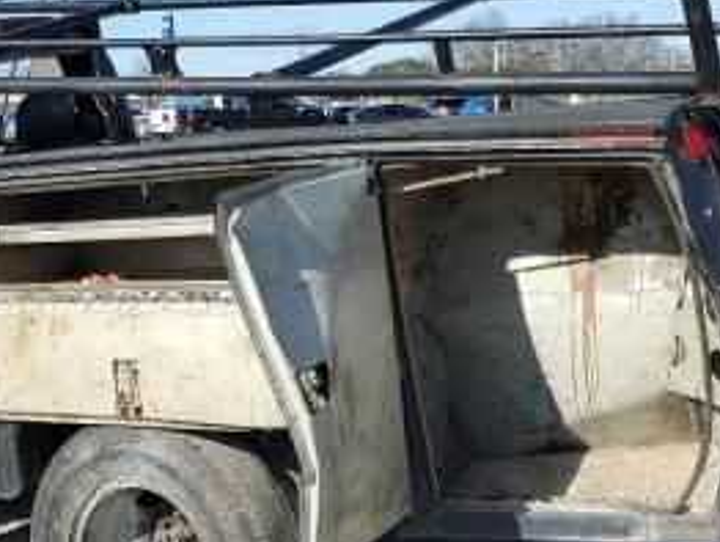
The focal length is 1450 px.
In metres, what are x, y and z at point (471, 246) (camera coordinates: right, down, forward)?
(0.36, -0.08, 4.78)

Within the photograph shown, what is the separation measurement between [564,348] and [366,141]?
116cm

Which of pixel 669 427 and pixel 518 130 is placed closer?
pixel 518 130

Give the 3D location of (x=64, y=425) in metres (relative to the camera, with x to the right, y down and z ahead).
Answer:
(-0.93, 0.49, 4.51)

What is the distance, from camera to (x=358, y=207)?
3.93m

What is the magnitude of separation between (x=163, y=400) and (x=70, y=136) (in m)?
2.60

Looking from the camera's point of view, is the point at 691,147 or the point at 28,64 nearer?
the point at 691,147

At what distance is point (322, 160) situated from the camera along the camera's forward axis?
399cm

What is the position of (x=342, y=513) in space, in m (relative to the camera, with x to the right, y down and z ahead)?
(-0.05, 0.64, 3.84)

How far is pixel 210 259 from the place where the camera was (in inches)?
201

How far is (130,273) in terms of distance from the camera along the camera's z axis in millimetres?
5238

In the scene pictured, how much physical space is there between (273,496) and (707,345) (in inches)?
51.5

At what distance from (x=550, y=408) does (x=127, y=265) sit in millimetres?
1607

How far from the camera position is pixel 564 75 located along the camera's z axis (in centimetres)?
374

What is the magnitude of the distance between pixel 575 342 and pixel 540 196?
0.48 m

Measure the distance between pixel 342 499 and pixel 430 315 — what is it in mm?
1076

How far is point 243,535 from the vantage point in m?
3.98

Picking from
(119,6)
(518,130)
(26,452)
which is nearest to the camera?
(518,130)

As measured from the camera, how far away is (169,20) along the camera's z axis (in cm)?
657

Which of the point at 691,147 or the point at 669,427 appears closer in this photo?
the point at 691,147

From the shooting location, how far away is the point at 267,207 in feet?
11.9

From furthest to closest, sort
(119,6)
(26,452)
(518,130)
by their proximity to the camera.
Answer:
(119,6)
(26,452)
(518,130)

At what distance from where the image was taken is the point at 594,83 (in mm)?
3686
